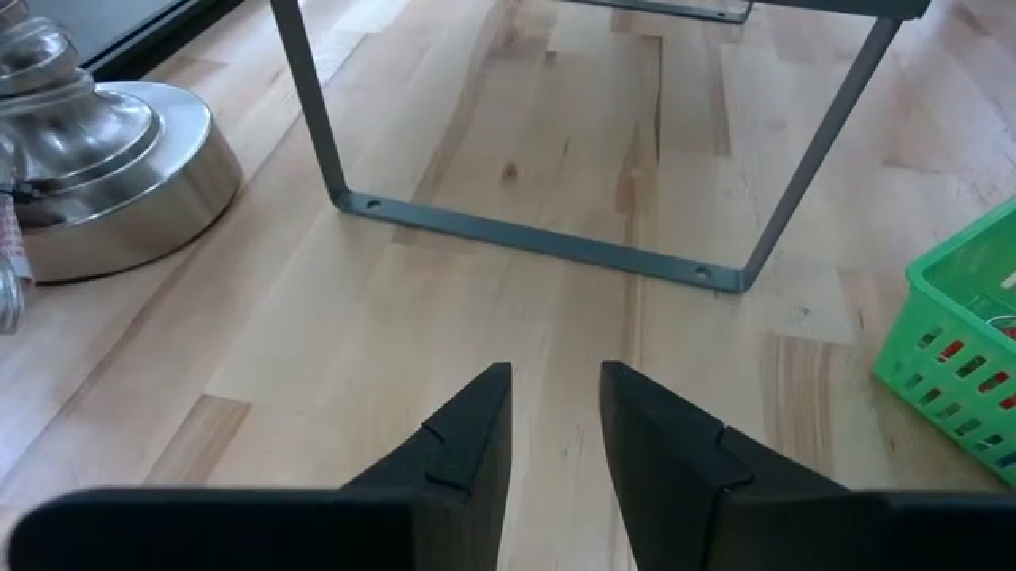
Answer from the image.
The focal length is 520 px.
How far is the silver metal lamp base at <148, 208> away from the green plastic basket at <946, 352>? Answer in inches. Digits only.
13.1
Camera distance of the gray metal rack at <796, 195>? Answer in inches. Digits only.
8.0
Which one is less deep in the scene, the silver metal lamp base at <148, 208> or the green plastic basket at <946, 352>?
green plastic basket
